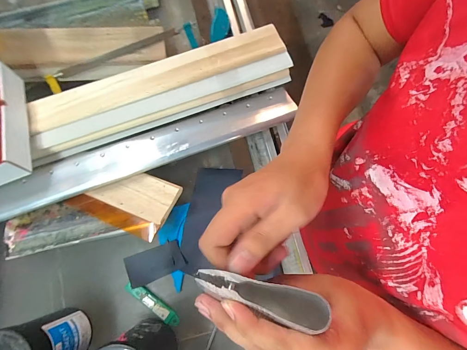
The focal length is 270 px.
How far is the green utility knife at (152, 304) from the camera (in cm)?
52.5
